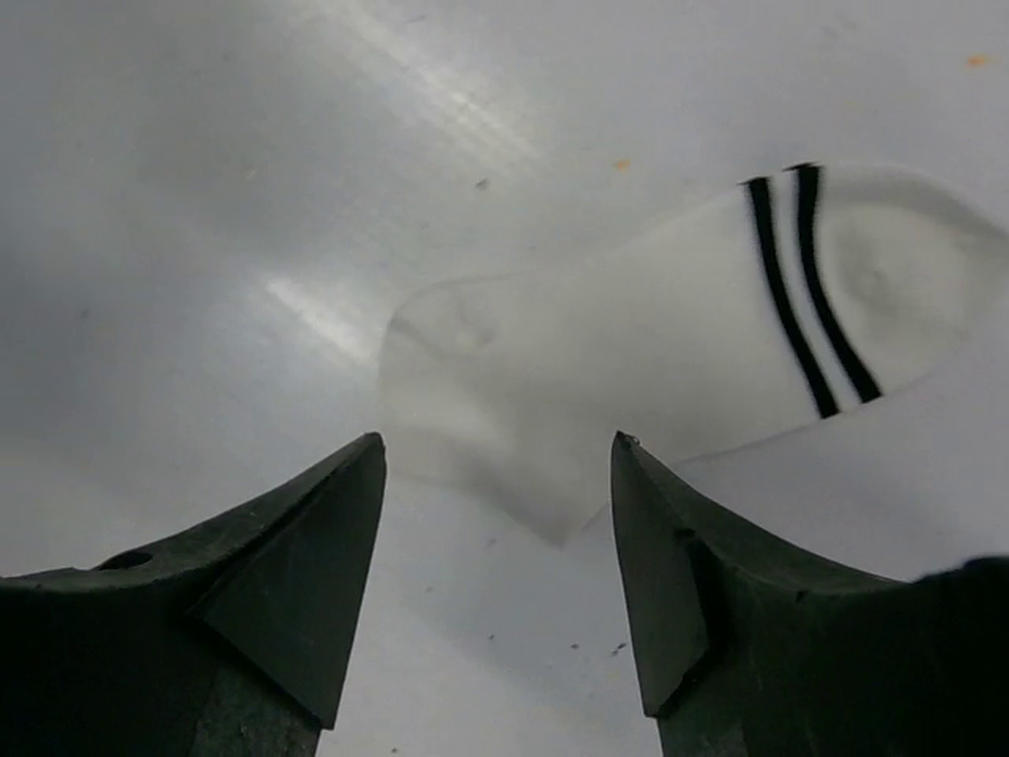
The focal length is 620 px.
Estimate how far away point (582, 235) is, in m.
0.198
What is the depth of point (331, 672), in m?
0.107
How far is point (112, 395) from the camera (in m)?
0.215
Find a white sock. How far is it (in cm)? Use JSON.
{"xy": [776, 308], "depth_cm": 20.0}
